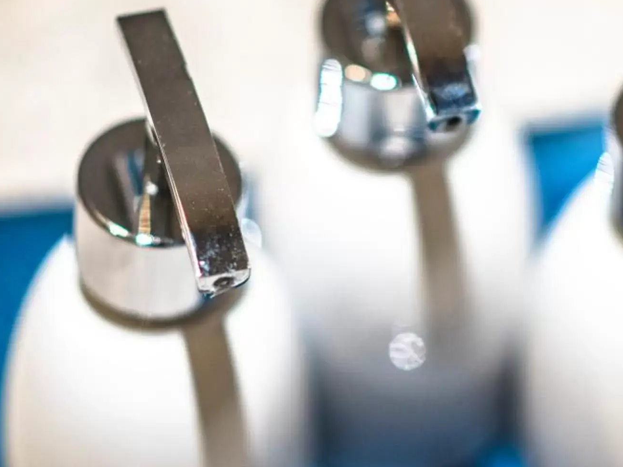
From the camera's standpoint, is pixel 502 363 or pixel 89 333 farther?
pixel 502 363

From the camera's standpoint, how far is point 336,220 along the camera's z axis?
1.33ft

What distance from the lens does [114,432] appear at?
0.38 meters

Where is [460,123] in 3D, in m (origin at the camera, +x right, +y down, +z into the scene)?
(0.03, -0.02, 0.35)

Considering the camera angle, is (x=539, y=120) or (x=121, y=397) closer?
(x=121, y=397)

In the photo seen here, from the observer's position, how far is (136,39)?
36 cm

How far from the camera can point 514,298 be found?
430 millimetres

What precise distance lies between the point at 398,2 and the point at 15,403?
0.14 m

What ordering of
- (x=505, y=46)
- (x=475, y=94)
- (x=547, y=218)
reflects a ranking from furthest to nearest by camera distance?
(x=505, y=46), (x=547, y=218), (x=475, y=94)

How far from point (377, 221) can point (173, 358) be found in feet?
0.21

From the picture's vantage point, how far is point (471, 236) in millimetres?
408

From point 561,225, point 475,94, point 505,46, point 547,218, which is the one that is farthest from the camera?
point 505,46

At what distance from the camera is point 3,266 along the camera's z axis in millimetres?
530

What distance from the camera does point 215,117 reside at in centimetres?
62

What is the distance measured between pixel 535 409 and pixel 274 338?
8 cm

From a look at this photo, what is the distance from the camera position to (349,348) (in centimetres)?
42

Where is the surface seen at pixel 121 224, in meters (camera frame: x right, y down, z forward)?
(-0.04, 0.00, 0.35)

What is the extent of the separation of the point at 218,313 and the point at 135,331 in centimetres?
2

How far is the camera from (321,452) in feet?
1.57

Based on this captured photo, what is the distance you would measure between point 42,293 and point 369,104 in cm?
9

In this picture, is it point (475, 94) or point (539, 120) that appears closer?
point (475, 94)

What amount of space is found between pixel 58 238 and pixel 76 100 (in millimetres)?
109

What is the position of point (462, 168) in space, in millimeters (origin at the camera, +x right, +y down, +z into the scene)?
(37, -16, 403)
